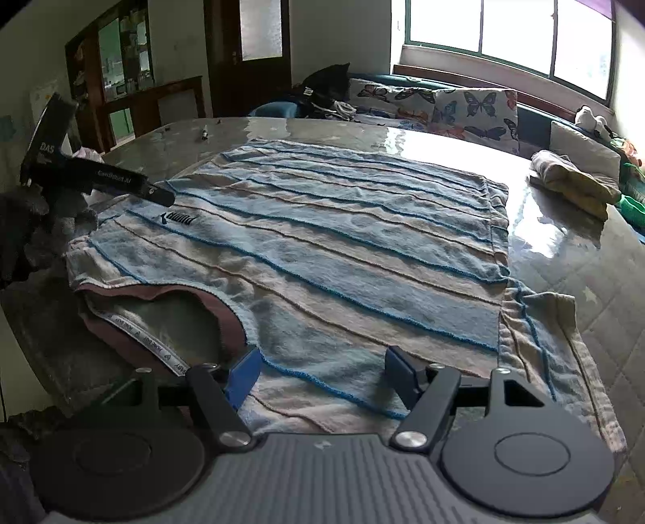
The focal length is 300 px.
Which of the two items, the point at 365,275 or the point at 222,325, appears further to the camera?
the point at 365,275

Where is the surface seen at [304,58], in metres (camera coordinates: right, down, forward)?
(-0.131, -1.661, 1.817)

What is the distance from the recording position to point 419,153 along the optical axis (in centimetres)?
44.4

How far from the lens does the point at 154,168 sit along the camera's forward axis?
0.443 metres

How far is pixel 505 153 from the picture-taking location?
494 millimetres

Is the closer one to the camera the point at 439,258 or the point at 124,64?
the point at 439,258

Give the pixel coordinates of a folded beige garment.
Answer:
(572, 180)

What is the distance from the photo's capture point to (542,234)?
27.3cm

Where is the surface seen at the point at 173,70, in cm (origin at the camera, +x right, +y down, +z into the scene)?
(-146.1, -205.4, 216.8)

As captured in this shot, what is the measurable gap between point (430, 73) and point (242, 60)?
1692 mm

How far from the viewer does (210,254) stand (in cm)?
23.9

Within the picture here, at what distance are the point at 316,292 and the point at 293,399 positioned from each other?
0.081 m

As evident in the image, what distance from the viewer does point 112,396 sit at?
6.4 centimetres

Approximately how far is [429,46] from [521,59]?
0.854 m

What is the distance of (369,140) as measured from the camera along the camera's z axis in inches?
19.25

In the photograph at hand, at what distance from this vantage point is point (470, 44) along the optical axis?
1773mm

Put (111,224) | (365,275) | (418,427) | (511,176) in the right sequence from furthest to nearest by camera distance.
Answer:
(511,176) > (111,224) > (365,275) > (418,427)

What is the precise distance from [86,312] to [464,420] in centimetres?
26.3
